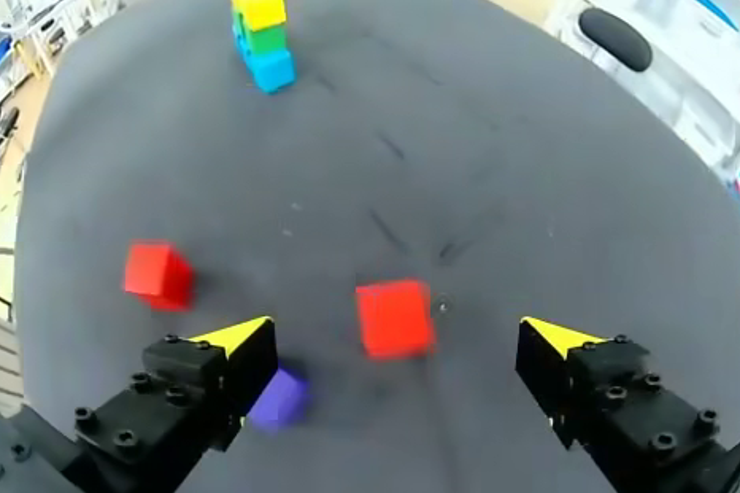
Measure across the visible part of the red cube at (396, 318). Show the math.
Physical span ≈ 3.1 cm
Opposite edges: (361, 323), (429, 315)
Span in the image = √((429 − 361)² + (323 − 315)²) = 68 px
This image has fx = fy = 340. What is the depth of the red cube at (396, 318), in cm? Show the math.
Distance from the camera = focal length × physical span / span in the image = 340 × 3.1 / 68 = 15.5 cm
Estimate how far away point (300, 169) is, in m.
0.225
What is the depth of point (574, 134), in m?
0.266
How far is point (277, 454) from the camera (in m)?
0.128
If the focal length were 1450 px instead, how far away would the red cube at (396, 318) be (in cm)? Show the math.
Distance from the camera = focal length × physical span / span in the image = 1450 × 3.1 / 68 = 66.1 cm
